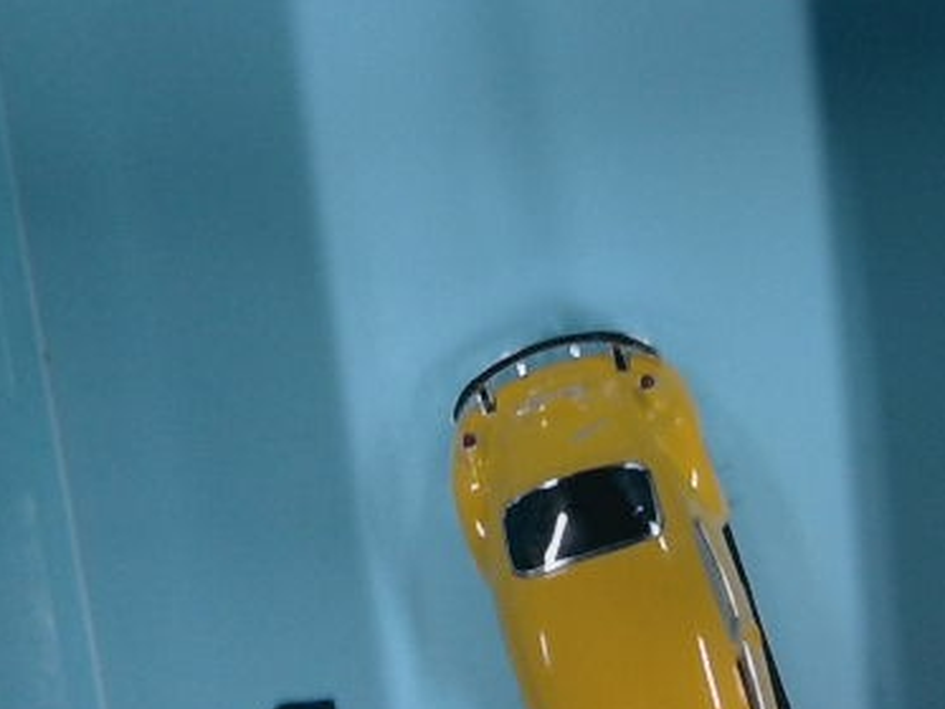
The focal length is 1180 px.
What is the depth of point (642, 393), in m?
0.21
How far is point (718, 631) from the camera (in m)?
0.20
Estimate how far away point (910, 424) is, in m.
0.23
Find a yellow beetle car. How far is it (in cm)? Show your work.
Pixel: (583, 479)
Endpoints: (520, 675), (751, 598)
Span in the image = √((751 - 520)² + (675 - 598)²) = 243 px
Actual span ≈ 4.2 cm
Depth = focal length × actual span / span in the image = 1180 × 4.2 / 243 = 20.4 cm
